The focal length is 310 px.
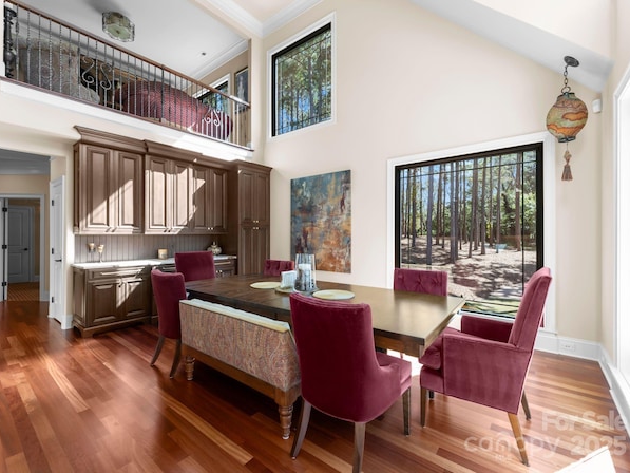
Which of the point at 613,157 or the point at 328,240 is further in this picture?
the point at 328,240

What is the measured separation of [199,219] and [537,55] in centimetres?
496

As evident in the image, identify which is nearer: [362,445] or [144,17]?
[362,445]

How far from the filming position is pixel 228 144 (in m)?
5.64

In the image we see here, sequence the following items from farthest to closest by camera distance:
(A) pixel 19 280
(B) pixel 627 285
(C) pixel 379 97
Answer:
(A) pixel 19 280 > (C) pixel 379 97 > (B) pixel 627 285

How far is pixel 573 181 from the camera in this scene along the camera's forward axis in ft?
10.2

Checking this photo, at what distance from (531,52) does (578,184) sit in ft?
4.64

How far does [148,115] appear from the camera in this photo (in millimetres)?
4950

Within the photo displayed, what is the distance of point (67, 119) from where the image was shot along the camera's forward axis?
152 inches

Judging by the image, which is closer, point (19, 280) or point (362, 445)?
point (362, 445)

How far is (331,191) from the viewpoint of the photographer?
16.4 feet

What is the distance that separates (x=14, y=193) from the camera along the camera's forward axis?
6.07 meters

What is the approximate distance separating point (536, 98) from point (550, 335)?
2521 millimetres

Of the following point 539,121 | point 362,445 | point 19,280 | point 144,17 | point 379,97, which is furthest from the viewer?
point 19,280

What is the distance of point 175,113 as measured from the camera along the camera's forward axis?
5.26 metres

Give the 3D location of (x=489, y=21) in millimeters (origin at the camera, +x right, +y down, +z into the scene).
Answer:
(1753, -2163, 3090)

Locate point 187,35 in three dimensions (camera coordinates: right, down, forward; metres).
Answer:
(-2.56, -4.03, 6.11)

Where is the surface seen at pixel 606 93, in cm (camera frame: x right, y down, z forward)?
(266, -130, 281)

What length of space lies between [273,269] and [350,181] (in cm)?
190

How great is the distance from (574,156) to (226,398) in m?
3.99

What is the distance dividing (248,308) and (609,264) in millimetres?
3132

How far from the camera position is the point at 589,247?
306 centimetres

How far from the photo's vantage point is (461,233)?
3.89 meters
